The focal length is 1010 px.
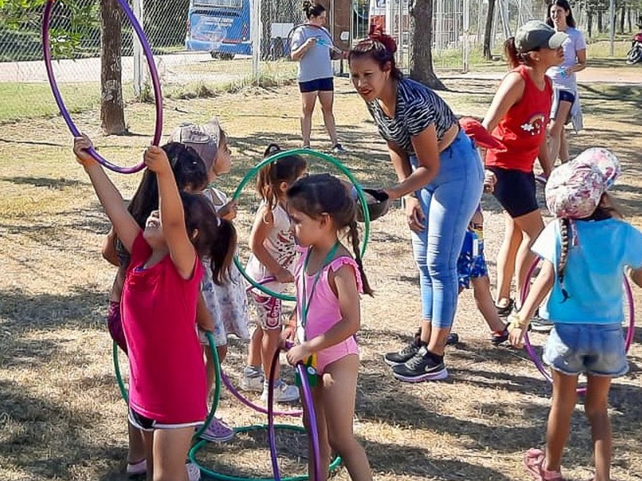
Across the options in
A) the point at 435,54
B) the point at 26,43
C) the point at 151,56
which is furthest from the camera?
the point at 435,54

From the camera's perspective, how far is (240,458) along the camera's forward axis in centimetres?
449

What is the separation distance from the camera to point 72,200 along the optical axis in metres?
9.47

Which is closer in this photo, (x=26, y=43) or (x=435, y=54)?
(x=26, y=43)

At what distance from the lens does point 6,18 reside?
10693 millimetres

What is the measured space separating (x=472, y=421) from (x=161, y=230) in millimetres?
2277

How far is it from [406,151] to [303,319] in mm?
1811

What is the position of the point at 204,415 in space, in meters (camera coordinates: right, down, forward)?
(-0.39, 0.58, 3.38)

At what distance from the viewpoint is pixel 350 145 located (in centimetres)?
1359

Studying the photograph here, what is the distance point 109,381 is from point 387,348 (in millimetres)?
1632

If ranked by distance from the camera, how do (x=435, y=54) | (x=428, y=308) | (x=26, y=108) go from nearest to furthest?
(x=428, y=308), (x=26, y=108), (x=435, y=54)

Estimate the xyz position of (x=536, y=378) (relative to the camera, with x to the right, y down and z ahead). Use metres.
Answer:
(1.17, 0.75, 5.56)

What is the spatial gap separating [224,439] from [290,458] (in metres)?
0.35

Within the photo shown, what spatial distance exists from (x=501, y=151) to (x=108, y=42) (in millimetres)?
8600

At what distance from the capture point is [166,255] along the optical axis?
331cm

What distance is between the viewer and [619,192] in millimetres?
10703

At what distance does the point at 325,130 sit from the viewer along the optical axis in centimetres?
1503

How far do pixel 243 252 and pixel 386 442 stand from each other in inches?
131

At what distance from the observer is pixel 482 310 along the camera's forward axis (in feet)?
19.7

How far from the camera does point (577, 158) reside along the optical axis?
13.7 ft

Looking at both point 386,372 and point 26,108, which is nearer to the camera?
point 386,372

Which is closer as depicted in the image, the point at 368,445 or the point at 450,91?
the point at 368,445

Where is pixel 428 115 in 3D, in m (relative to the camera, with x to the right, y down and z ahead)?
(0.53, -0.62, 4.99)
